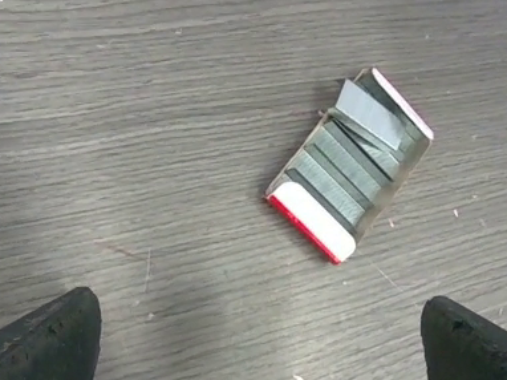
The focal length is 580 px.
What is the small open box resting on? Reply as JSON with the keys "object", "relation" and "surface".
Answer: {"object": "small open box", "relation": "on", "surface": "grey wood-grain surface"}
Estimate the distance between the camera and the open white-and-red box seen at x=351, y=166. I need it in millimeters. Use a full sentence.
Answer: In this image, the depth of the open white-and-red box seen at x=351, y=166 is roughly 221 mm.
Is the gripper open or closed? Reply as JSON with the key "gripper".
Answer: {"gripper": "open"}
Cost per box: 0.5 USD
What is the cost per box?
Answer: 0.5 USD per box
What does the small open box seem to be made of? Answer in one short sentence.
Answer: It seems to be made of thin card.
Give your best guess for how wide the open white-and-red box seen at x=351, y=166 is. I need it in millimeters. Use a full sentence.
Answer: The open white-and-red box seen at x=351, y=166 measures 41 mm across.
